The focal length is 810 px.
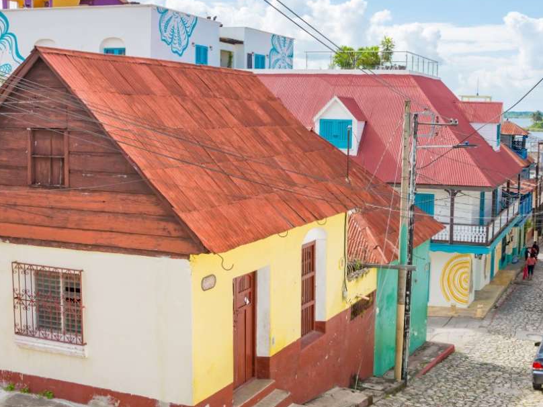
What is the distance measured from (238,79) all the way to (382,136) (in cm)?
1505

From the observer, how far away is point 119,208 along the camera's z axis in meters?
11.0

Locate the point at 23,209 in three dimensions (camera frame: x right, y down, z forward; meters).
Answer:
(-3.50, 0.10, 11.90)

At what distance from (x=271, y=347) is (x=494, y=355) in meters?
10.6

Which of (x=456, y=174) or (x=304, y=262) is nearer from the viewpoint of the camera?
(x=304, y=262)

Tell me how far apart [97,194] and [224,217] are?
173 centimetres

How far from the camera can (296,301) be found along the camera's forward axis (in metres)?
13.6

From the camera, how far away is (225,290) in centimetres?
1120

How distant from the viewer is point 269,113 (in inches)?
631

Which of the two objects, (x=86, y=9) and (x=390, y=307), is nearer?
(x=390, y=307)

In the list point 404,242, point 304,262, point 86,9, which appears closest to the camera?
point 304,262

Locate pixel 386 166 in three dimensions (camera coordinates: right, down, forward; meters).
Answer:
(4.25, -1.38, 29.64)

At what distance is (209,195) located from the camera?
11.4 metres

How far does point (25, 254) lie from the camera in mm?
11961

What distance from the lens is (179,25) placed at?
121 ft

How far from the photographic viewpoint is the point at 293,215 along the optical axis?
12902 millimetres

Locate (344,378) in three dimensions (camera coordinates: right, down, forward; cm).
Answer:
(146, 351, 1602)

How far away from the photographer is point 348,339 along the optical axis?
16.0 meters

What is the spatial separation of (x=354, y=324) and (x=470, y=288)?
13598 mm

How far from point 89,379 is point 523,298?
22.1 m

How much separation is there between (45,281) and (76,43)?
86.7 feet

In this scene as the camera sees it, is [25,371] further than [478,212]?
No

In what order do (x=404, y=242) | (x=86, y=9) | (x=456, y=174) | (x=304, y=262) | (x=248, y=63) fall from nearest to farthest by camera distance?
(x=304, y=262) < (x=404, y=242) < (x=456, y=174) < (x=86, y=9) < (x=248, y=63)
